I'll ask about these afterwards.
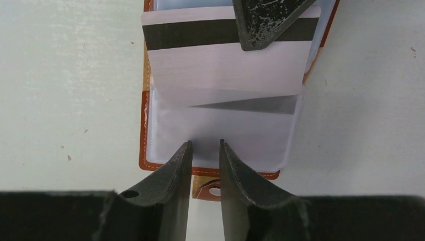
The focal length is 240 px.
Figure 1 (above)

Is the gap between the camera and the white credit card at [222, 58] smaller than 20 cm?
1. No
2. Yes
2. Yes
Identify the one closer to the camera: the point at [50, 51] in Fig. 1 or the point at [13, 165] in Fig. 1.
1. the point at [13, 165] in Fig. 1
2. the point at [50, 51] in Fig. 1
2. the point at [50, 51] in Fig. 1
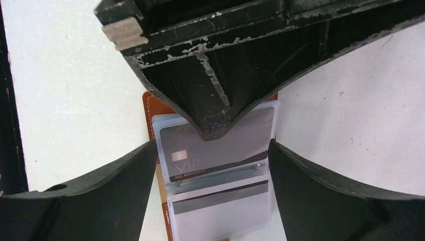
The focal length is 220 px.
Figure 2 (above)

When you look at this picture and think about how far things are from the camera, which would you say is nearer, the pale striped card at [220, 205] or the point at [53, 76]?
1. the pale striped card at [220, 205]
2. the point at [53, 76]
2. the point at [53, 76]
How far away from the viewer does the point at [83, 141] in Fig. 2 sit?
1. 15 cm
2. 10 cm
1. 15 cm
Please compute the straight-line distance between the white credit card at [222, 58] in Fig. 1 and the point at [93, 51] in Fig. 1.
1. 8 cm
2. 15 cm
1. 8 cm
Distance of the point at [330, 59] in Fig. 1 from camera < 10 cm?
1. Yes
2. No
2. No
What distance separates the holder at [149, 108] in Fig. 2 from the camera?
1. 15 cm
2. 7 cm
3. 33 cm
1. 15 cm
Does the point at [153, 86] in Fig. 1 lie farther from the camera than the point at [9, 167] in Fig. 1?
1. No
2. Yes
1. No
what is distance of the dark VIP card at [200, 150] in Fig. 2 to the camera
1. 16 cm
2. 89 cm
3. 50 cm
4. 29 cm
1. 16 cm
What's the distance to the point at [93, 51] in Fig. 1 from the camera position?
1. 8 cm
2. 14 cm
2. 14 cm
